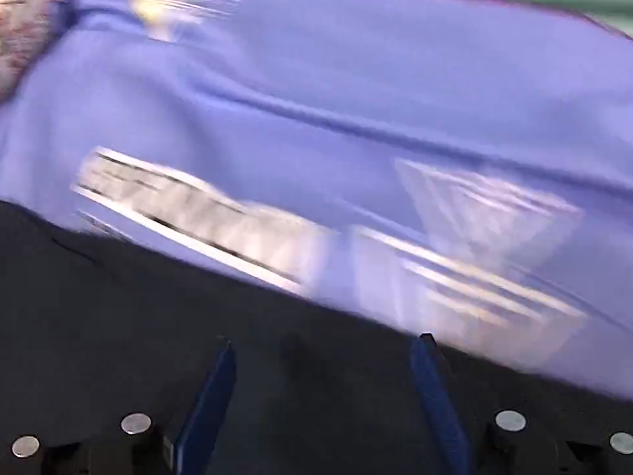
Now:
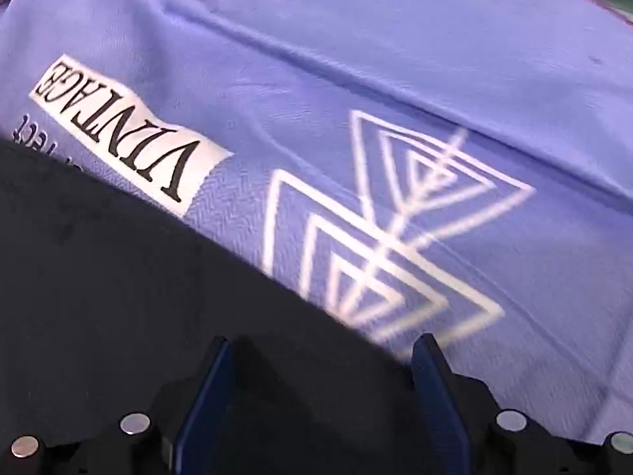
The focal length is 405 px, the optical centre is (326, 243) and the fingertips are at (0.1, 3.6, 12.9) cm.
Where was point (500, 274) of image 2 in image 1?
[575, 284]
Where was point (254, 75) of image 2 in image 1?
[304, 145]
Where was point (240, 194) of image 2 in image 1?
[329, 255]
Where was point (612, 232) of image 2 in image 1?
out of view
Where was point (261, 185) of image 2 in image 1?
[342, 242]
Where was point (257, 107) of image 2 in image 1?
[317, 174]
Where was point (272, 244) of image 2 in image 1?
[369, 291]
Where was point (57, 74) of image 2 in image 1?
[98, 165]
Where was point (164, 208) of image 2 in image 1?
[266, 281]
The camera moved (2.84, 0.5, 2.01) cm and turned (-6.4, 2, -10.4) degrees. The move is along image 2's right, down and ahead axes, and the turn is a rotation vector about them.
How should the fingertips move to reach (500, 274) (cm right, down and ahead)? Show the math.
Match in image 1: (575, 284)
Lens distortion: too large to triangulate
Depth by eye ≈ 13.9 cm
Right of the camera ≈ 6.4 cm
Down from the camera ≈ 1.1 cm
Offset = (right, down, depth) − fingertips = (6.4, 1.1, 13.9) − (0.1, 3.6, 12.9) = (6.3, -2.5, 1.0) cm
Would the fingertips close on that exact spot? no
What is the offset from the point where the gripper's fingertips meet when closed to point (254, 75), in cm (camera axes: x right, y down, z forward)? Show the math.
Match in image 1: (304, 145)
Lens distortion: too large to triangulate
Depth by eye ≈ 18.7 cm
Right of the camera ≈ -3.6 cm
Down from the camera ≈ -8.3 cm
Offset = (right, down, depth) − fingertips = (-3.6, -8.3, 18.7) − (0.1, 3.6, 12.9) = (-3.7, -11.9, 5.8) cm
Would the fingertips close on that exact spot? no
